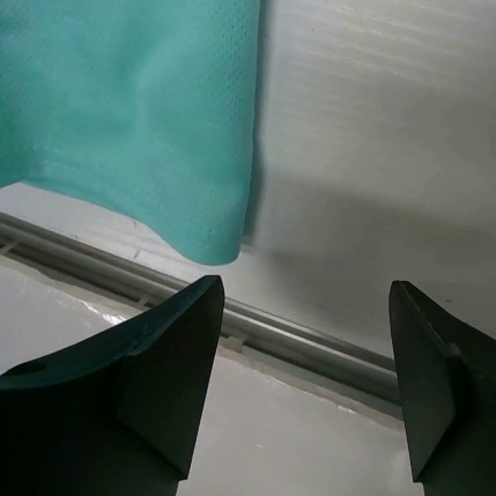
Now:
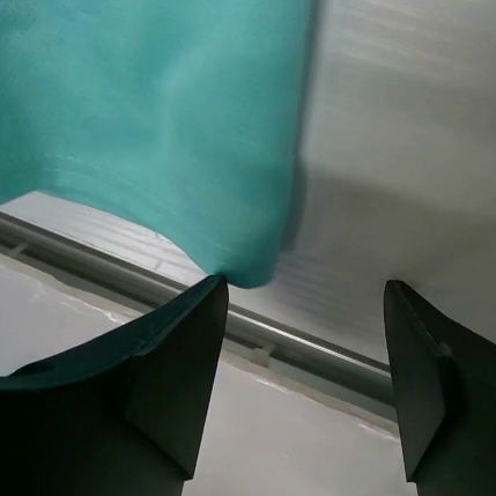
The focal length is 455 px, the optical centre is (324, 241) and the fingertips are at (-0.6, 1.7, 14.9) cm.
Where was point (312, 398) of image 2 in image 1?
[287, 385]
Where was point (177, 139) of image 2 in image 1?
[151, 129]
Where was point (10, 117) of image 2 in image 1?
[3, 111]
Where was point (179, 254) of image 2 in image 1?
[156, 242]
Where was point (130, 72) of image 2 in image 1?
[109, 69]
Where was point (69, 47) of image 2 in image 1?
[57, 48]
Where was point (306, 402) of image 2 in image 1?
[281, 390]
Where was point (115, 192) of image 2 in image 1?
[95, 181]
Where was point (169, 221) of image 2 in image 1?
[145, 206]
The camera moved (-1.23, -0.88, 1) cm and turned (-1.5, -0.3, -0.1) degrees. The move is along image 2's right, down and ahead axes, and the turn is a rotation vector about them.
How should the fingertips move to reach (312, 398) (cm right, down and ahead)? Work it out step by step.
Match in image 1: (287, 385)
Lens distortion: small
Without the rotation = (287, 385) rotated by (1.5, 0.3, 0.1) degrees = (289, 372)
Parallax in y = 372 - 398 = -26 px
Pixels from centre = 372 - 241 = 131 px
Depth = (focal length * move down - pixels from centre * move ahead) / parallax = (455 * (-0.88) - 131 * 1) / (-26) = (-400.4 - 131) / (-26) = -531.4 / (-26) = 20.4 cm
Right of the camera = (x - centre x) * depth / focal length = (312 - 324) * 20.4 / 455 = -0.5 cm
Down from the camera = (y - centre y) * depth / focal length = (398 - 241) * 20.4 / 455 = 7.0 cm
From the fingertips = (right, down, depth) - fingertips = (-0.5, 7.0, 20.4) - (-0.6, 1.7, 14.9) = (0.1, 5.3, 5.5) cm
Would closing now pinch that exact spot? no
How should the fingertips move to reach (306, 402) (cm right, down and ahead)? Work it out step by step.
Match in image 1: (281, 390)
Lens distortion: small
Without the rotation = (281, 390) rotated by (1.5, 0.3, 0.1) degrees = (283, 377)
Parallax in y = 377 - 402 = -25 px
Pixels from centre = 377 - 241 = 136 px
Depth = (focal length * move down - pixels from centre * move ahead) / parallax = (455 * (-0.88) - 136 * 1) / (-25) = (-400.4 - 136) / (-25) = -536.4 / (-25) = 21.5 cm
Right of the camera = (x - centre x) * depth / focal length = (306 - 324) * 21.5 / 455 = -0.9 cm
Down from the camera = (y - centre y) * depth / focal length = (402 - 241) * 21.5 / 455 = 7.6 cm
From the fingertips = (right, down, depth) - fingertips = (-0.9, 7.6, 21.5) - (-0.6, 1.7, 14.9) = (-0.3, 5.9, 6.6) cm
Would closing now pinch that exact spot? no
